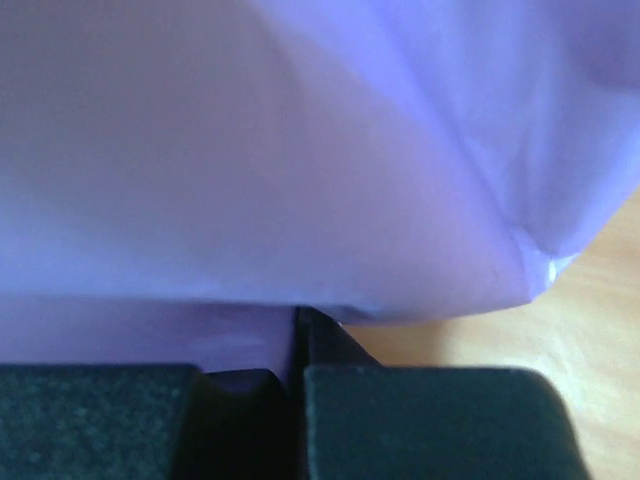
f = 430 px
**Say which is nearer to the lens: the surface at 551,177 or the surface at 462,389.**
the surface at 462,389

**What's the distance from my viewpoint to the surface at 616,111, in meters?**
roughly 0.13 m

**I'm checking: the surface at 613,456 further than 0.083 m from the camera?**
yes

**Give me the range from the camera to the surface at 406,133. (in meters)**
roughly 0.14 m

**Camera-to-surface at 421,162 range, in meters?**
roughly 0.13 m

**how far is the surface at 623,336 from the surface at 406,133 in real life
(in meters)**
roughly 0.09 m

